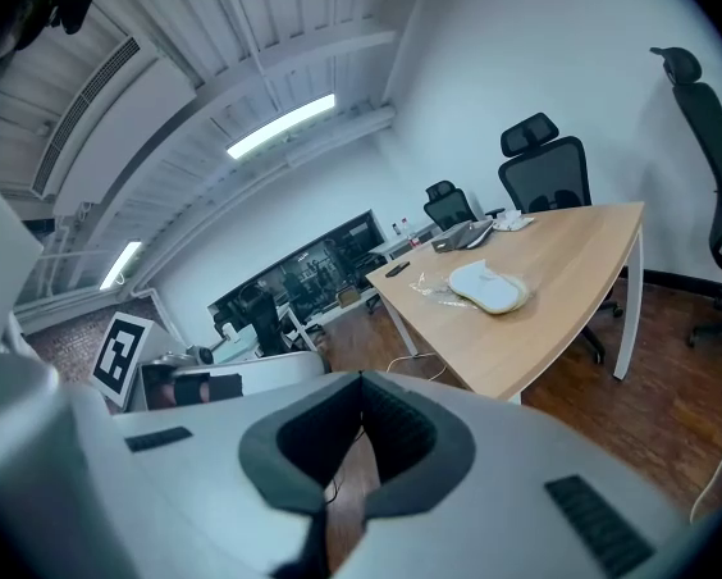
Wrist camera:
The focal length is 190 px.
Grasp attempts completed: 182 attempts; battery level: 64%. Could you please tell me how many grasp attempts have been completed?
182 grasp attempts have been completed.
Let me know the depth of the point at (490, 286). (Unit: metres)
0.38 metres
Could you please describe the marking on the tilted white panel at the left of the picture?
A black-and-white square fiducial marker
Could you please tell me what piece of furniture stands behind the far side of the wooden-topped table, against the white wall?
It is a black office chair with a headrest.
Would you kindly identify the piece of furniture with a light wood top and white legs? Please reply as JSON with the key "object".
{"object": "table"}
